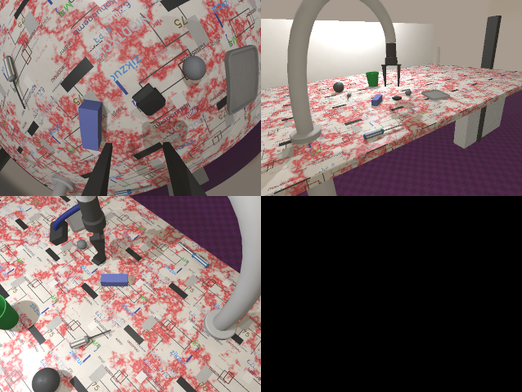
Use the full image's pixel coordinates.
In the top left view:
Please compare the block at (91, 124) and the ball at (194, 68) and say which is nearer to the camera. the ball
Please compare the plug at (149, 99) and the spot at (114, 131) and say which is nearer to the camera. the plug at (149, 99)
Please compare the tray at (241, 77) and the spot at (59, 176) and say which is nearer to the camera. the tray at (241, 77)
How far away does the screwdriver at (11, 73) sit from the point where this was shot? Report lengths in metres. 0.148 metres
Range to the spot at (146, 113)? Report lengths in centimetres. 18.1 centimetres
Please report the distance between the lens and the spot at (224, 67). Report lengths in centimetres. 15.9 centimetres
